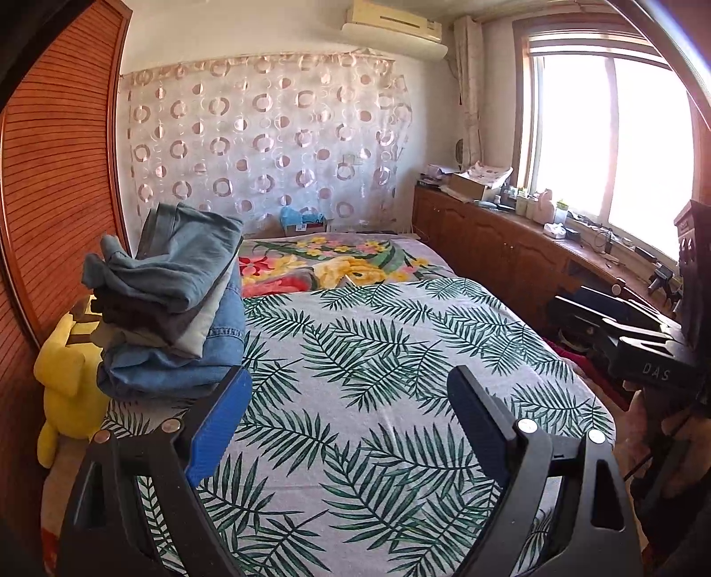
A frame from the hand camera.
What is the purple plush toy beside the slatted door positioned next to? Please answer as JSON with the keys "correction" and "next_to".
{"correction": "The plush toy is yellow, not purple.", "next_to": "the bed"}
Tell me whether pixel <468, 522> is closer to the camera than the leaf-print sheet at <378, 355>.
Yes.
Say how much deeper pixel <386, 165> sits than pixel <248, 84>.
My estimate is 57.1 cm.
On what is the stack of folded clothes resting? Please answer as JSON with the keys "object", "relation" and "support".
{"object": "stack of folded clothes", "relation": "on", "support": "bed"}
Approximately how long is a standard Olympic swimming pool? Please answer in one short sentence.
A standard Olympic swimming pool is 50 metres long.
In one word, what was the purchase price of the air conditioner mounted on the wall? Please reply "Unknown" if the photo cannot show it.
Unknown
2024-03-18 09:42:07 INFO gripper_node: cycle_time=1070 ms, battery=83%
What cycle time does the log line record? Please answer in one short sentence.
The recorded cycle time is 1070 ms.
